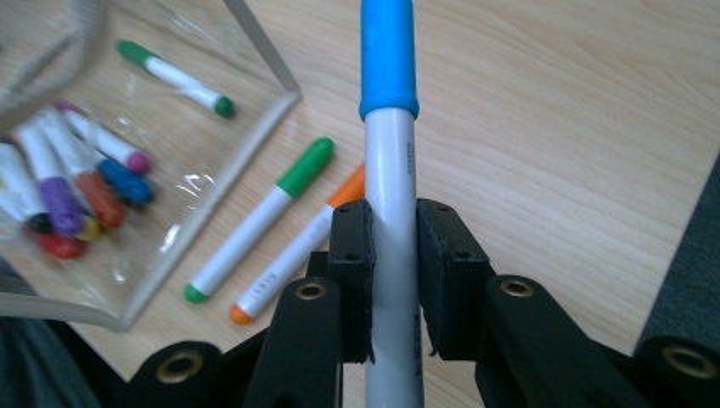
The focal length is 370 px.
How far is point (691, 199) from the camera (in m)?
0.21
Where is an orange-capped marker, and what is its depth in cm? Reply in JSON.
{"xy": [269, 284], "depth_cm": 21.8}
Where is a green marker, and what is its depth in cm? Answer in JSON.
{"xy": [311, 164], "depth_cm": 24.4}
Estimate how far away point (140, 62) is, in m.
0.30
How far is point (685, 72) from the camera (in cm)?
24.4
